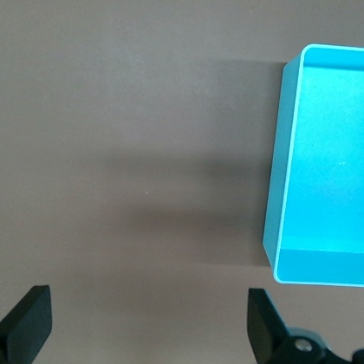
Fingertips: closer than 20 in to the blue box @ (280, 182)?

Yes.

